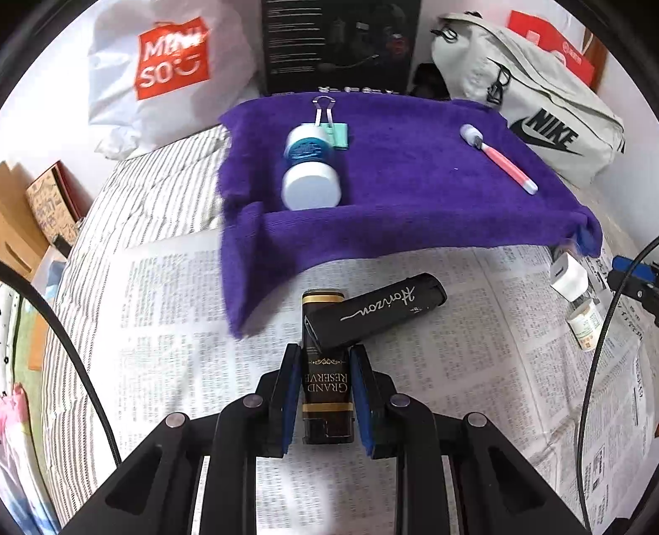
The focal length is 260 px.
1. depth of the green binder clip at column 335, row 128
A: 21.6 cm B: 75.2 cm C: 11.6 cm D: 40.4 cm
A
2. Distance of pixel column 436, row 92 from camera < 20 cm?
A: No B: Yes
A
3. Which has the larger distance to the camera, the dark lighter at column 327, row 389 or the white-and-blue bottle at column 310, row 168?
A: the white-and-blue bottle B: the dark lighter
A
4. Can you tell how far the newspaper at column 170, row 313 is from the camera?
A: 13.1 cm B: 26.0 cm
A
